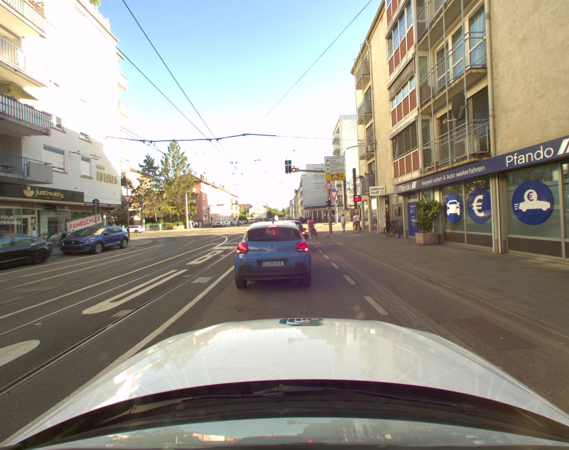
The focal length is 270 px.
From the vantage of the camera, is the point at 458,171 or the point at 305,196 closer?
the point at 458,171

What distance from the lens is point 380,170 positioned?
17923 millimetres

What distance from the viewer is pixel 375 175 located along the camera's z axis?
60.8ft

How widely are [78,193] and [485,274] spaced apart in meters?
24.1

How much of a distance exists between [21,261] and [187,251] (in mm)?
6442

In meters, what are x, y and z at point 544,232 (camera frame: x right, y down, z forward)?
(6.75, 0.18, 6.59)

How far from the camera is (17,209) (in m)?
16.6

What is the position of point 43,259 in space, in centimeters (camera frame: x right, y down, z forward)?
(-1091, 151, 1284)

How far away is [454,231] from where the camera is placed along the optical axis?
10.3m

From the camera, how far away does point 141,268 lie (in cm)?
928

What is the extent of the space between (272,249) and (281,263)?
36 centimetres

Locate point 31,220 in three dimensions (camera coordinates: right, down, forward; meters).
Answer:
(-15.79, -0.31, 17.69)

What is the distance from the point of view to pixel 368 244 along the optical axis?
12805 millimetres

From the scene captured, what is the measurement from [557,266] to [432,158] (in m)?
5.89

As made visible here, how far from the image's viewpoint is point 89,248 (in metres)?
15.3

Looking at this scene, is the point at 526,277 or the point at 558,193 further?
the point at 558,193

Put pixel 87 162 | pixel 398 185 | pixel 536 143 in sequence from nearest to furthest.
pixel 536 143
pixel 398 185
pixel 87 162

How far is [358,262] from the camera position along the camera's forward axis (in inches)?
353

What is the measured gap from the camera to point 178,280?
7.14m

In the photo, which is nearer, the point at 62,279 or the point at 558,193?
the point at 558,193

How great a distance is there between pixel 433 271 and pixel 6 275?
1401 cm

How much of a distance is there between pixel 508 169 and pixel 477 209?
75.6 inches

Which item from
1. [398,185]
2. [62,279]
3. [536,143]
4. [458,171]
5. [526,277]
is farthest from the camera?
[398,185]
